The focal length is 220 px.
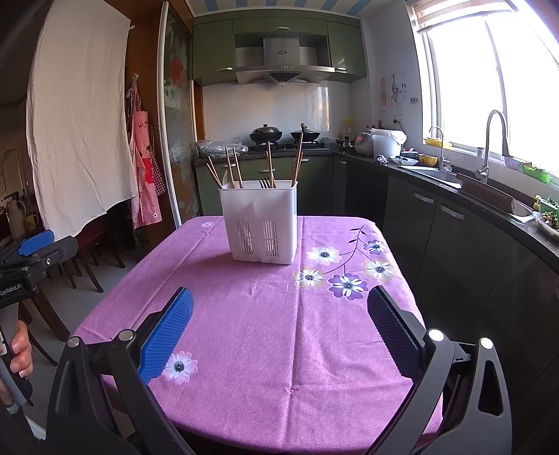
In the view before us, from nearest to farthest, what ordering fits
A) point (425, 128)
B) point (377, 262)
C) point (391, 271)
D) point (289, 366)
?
point (289, 366) < point (391, 271) < point (377, 262) < point (425, 128)

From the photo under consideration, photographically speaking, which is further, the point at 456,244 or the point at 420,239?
the point at 420,239

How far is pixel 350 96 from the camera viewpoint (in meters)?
2.106

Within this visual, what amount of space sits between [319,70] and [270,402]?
222.7cm

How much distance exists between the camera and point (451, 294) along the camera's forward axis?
63.8 cm

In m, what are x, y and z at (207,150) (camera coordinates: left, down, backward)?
(0.639, -0.731, -1.798)

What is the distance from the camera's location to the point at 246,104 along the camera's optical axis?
205.3 cm

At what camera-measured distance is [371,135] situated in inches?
55.25

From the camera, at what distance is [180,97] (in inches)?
55.93

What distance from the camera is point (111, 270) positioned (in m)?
1.610

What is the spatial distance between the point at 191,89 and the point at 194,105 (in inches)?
7.45

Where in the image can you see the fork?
(264, 183)

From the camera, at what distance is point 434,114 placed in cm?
118.1

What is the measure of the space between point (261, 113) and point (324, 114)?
0.734 metres

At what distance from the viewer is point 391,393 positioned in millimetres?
171

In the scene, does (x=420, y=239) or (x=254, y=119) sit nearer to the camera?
(x=420, y=239)

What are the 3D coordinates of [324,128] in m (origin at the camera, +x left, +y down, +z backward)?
(-0.545, -1.190, -2.262)

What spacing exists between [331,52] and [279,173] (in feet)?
4.619
